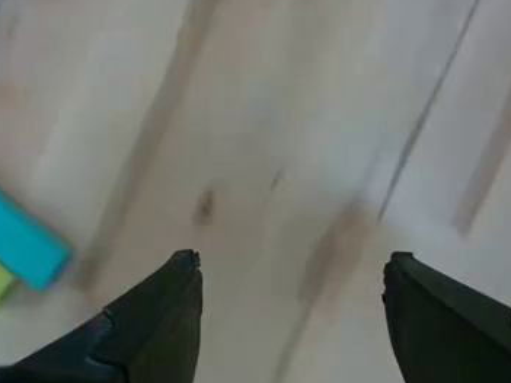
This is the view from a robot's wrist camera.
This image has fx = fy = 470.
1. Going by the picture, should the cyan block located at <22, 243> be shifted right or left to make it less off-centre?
right
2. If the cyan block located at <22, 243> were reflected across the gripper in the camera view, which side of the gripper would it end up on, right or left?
right
